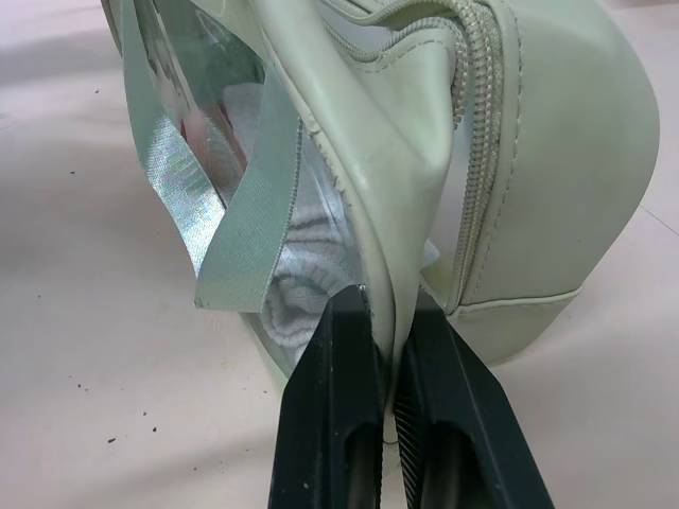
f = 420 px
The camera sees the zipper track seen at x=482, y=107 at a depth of 75 millimeters.
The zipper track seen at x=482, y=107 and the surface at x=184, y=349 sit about 171 millimeters from each other.
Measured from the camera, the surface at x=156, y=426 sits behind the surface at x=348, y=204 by 107 millimeters.
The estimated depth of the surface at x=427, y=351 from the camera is 64 millimeters.
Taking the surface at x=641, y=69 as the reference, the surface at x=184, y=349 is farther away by 107 millimeters.
